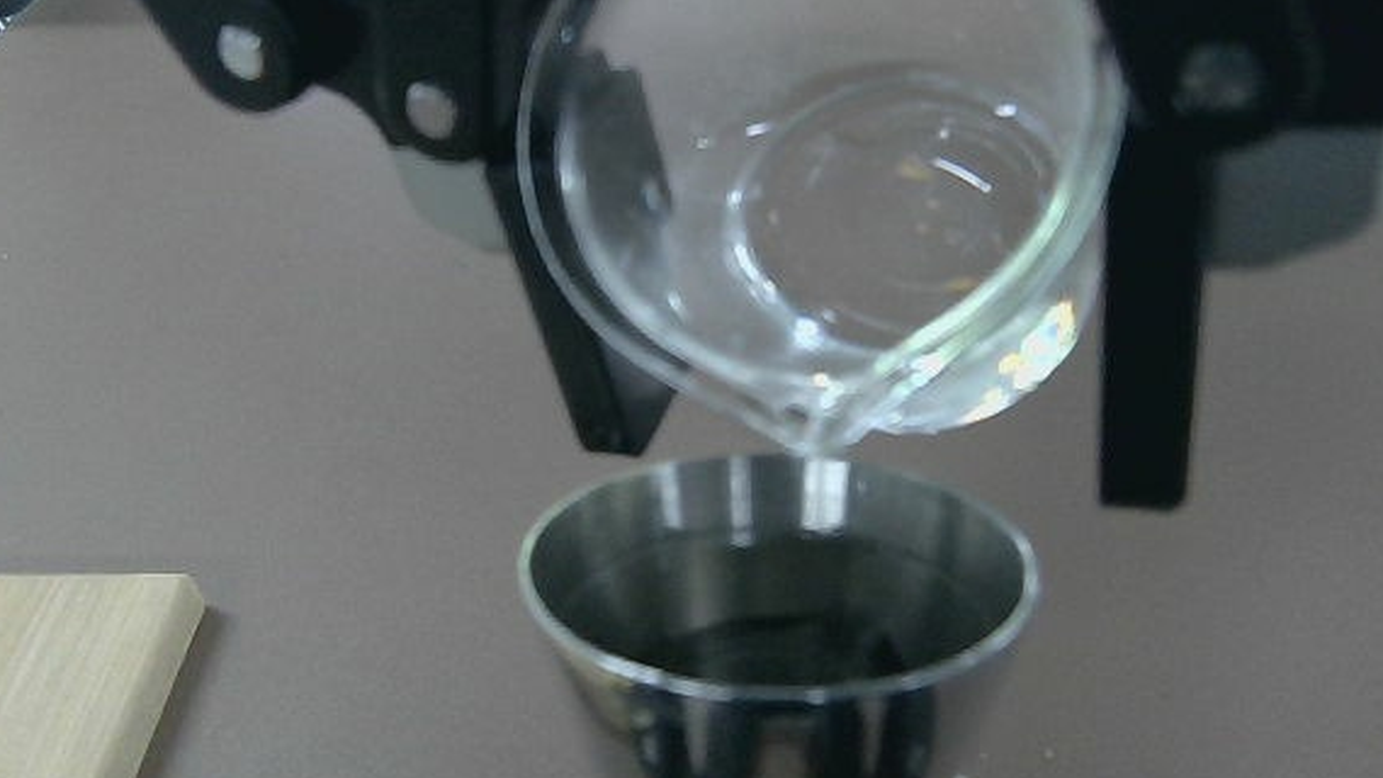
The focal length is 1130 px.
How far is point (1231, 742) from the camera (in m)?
0.294
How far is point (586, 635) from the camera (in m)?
0.114
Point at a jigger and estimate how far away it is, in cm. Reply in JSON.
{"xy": [779, 633], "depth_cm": 12.2}
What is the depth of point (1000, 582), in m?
0.105
